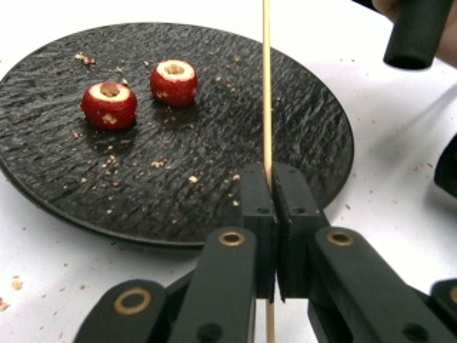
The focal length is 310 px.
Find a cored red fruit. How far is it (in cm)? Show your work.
Position in the image: (107, 103)
Edge pixels: (80, 105), (136, 105)
Apparent size = 136 - 80 = 56 px
Real size ≈ 2.9 cm
Depth = focal length · real size / apparent size = 310 · 2.9 / 56 = 16.1 cm
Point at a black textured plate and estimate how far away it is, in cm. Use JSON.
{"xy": [106, 179], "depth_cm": 14.9}
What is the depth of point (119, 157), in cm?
16.3
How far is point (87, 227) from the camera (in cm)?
12.0
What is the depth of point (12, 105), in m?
0.16
